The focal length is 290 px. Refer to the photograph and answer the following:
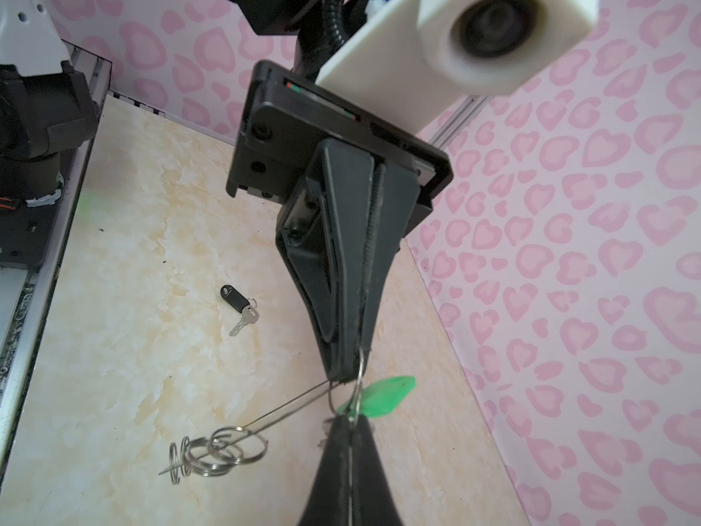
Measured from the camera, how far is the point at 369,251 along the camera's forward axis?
112 mm

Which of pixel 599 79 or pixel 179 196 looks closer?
pixel 179 196

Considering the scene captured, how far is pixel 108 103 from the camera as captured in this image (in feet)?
1.56

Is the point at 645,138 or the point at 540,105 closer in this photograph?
the point at 645,138

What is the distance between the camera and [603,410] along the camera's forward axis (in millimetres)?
522

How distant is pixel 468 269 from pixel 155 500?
703 millimetres

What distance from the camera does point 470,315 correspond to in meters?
0.72

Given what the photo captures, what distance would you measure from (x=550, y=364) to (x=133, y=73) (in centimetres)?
96.1

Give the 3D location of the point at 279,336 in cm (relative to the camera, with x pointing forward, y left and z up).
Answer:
(43.7, 10.5, -10.2)

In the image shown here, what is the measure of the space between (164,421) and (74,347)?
0.11 metres

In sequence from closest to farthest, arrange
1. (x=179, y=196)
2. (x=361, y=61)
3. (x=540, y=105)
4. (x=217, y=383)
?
(x=361, y=61) < (x=217, y=383) < (x=179, y=196) < (x=540, y=105)

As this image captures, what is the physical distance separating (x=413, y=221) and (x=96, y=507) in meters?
0.34

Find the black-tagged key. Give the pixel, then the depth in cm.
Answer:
(239,305), 41.8 cm

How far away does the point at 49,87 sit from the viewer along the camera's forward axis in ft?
0.84

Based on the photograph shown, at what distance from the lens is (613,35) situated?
600 mm

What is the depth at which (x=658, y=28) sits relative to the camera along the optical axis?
0.55 metres

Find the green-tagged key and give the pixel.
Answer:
[384,395]

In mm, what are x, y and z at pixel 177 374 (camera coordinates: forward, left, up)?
(329, 195, -118)

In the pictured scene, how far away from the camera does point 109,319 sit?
319 millimetres
